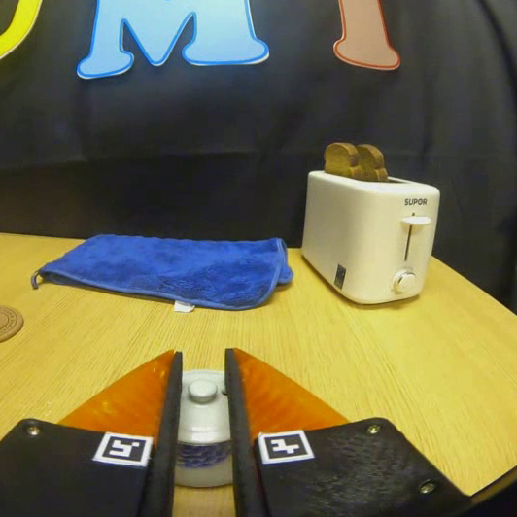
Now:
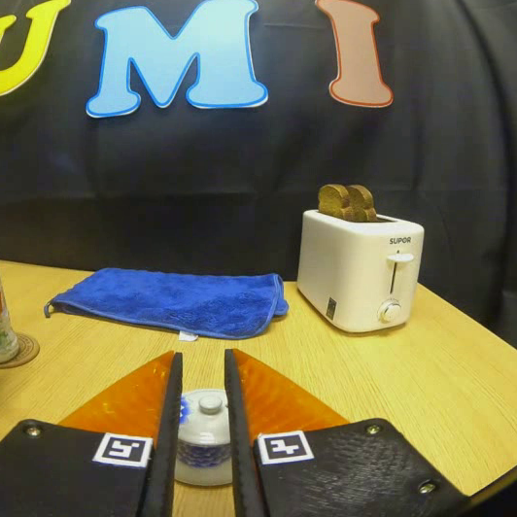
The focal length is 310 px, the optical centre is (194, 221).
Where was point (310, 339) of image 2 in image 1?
[317, 310]
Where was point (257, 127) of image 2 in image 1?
[257, 86]
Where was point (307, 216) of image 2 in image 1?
[313, 176]
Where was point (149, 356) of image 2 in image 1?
[140, 328]
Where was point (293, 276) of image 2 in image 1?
[298, 242]
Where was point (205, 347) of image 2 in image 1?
[202, 320]
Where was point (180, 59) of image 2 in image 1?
[175, 18]
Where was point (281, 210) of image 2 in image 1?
[284, 173]
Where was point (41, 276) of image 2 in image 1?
[30, 246]
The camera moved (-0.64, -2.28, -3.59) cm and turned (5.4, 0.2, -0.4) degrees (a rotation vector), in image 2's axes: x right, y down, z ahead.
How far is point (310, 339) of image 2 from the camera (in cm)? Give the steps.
Match in image 1: (317, 310)
Lens distortion: too large to triangulate
Depth by eye ≈ 37.5 cm
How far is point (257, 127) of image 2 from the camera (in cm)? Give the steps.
Match in image 1: (257, 86)
Lens distortion: too large to triangulate
Depth by eye ≈ 57.2 cm
